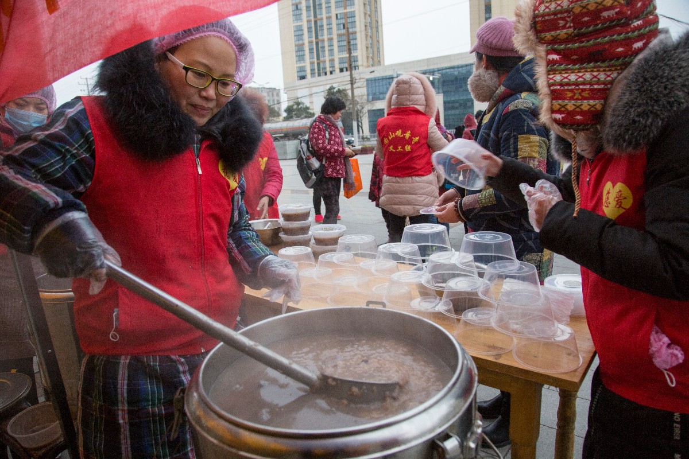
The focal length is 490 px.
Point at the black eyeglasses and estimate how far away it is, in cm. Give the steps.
Location: (206, 79)
Opposite edges: (165, 54), (238, 92)
Size in the image = √((238 − 165)² + (92 − 54)²) = 82 px
Real size ≈ 15.8 cm
Distance = focal length × real size / size in the image = 490 × 15.8 / 82 = 94.4 cm
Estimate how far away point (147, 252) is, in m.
0.93
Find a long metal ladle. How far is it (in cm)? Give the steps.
Location: (254, 347)
Opposite edges: (107, 275), (384, 399)
Size in the image = √((384 − 107)² + (399 − 275)²) = 303 px
Real size ≈ 44.9 cm
Distance = focal length × real size / size in the image = 490 × 44.9 / 303 = 72.6 cm
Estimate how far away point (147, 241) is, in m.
0.93
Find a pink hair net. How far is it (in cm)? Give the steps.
Location: (220, 32)
Opposite edges: (154, 38), (252, 54)
Size in the image = √((252 − 154)² + (54 − 38)²) = 99 px
Real size ≈ 19.5 cm
Distance = focal length × real size / size in the image = 490 × 19.5 / 99 = 96.5 cm
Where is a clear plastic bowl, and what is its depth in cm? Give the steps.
Location: (549, 351)
Opposite edges: (512, 353), (578, 351)
Size in the image = √((578 − 512)² + (353 − 351)²) = 66 px
Real size ≈ 15.0 cm
Distance = focal length × real size / size in the image = 490 × 15.0 / 66 = 111.4 cm
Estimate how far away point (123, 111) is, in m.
0.88
